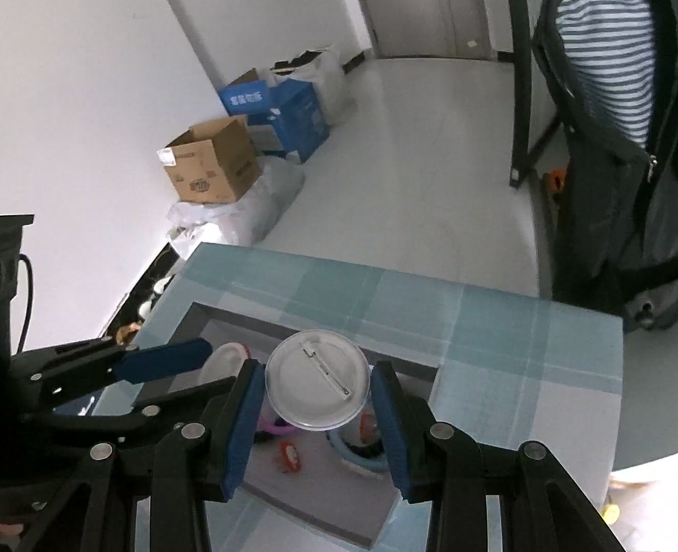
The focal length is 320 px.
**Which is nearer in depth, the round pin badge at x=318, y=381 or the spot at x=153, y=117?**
The round pin badge at x=318, y=381

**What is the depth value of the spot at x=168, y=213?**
Approx. 99.0 cm

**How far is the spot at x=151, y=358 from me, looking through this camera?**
Approx. 14.9 cm

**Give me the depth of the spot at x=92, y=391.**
Approx. 12.5 cm

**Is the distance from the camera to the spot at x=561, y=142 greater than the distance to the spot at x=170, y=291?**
Yes

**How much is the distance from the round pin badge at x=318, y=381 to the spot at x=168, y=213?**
Approx. 108.1 cm

